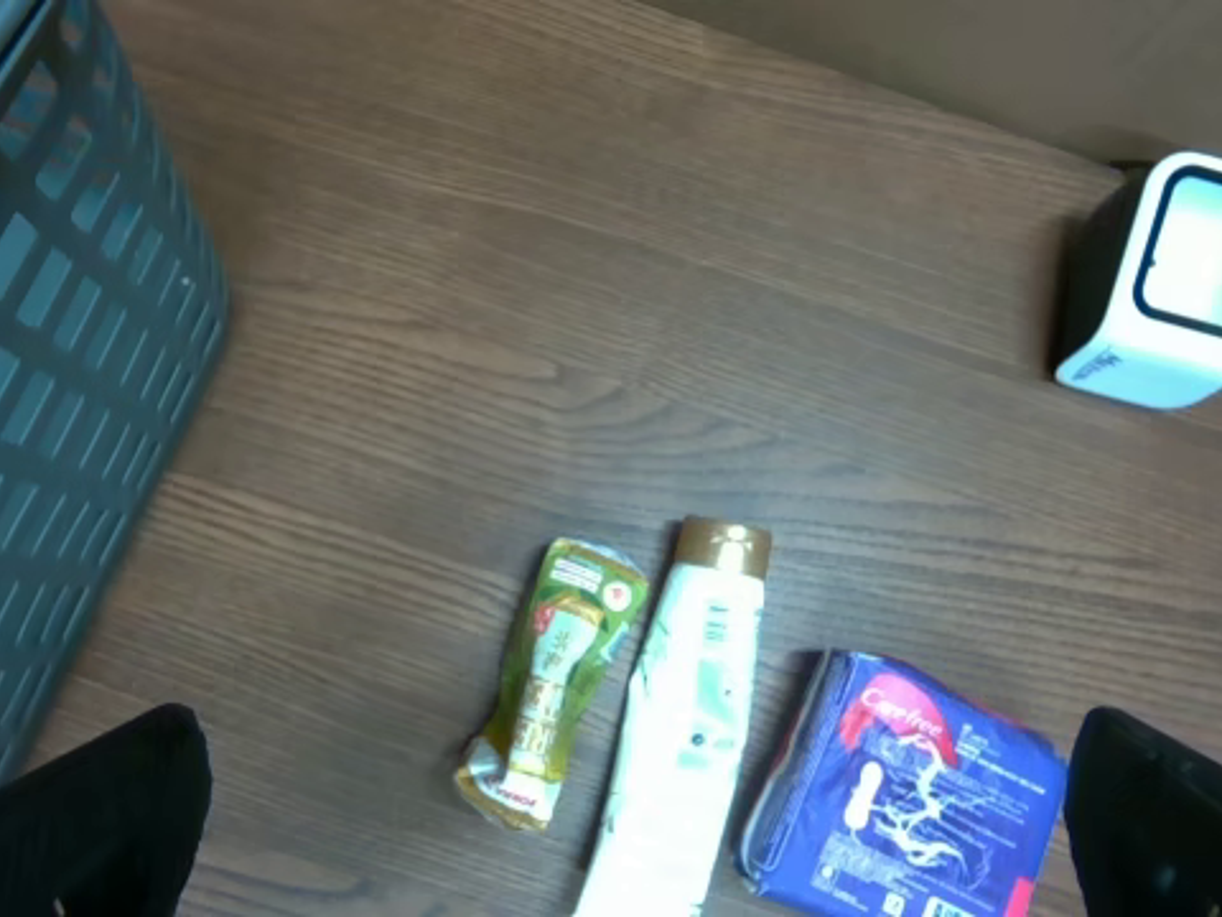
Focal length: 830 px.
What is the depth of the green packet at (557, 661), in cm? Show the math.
Physical span ~ 13.7 cm
Endpoints: (490, 818), (607, 548)
Span in pixels = sqrt((607 - 490)**2 + (818 - 548)**2) = 294 px
Distance = focal length * physical span / span in pixels = 830 * 13.7 / 294 = 38.7 cm
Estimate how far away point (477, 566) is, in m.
0.44
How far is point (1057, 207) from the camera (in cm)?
53.6
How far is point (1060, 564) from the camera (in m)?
0.48
